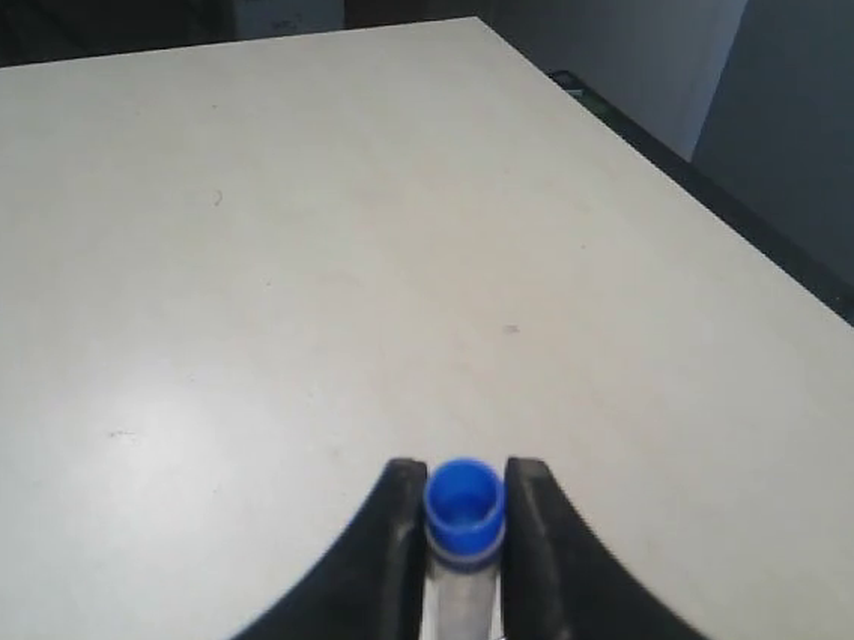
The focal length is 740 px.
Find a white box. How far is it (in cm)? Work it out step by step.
Pixel: (266, 11)
Endpoints: (233, 12), (343, 12)
Span in the image = 343 - 233 = 110 px
Real span: about 19.4 cm
Depth = focal length * real span / span in the image = 740 * 19.4 / 110 = 130.5 cm
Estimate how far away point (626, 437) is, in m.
0.37
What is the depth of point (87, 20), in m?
1.46
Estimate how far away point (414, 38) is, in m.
0.69
